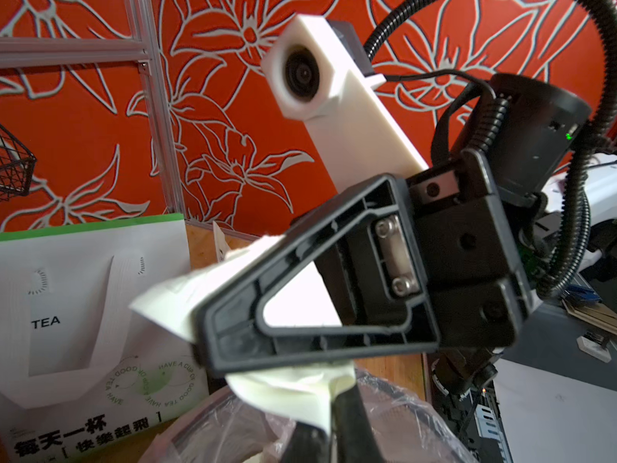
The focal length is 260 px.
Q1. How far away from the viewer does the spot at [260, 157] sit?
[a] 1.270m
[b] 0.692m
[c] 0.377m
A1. b

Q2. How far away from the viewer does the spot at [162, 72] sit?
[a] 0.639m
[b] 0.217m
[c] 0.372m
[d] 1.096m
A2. a

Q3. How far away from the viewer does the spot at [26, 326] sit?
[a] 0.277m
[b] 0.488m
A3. a

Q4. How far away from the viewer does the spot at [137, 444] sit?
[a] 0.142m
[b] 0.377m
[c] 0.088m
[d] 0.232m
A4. b

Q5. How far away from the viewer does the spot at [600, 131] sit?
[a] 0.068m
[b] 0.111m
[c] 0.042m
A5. b

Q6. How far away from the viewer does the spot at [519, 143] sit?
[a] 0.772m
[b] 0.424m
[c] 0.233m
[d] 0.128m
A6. d

